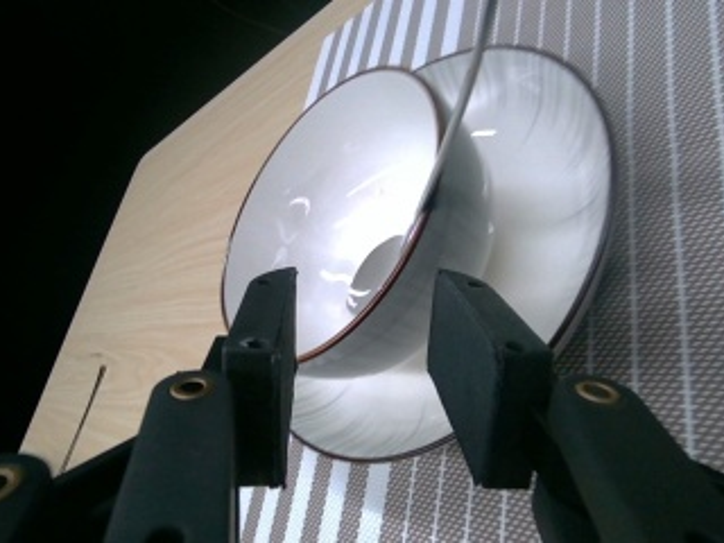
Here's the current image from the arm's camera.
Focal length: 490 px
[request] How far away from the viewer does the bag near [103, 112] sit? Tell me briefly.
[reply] I don't see any bag in this image.
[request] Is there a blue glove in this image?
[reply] no
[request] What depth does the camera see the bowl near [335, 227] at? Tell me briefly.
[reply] Roughly 22.8 cm from the viewpoint.
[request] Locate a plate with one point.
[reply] [548, 204]
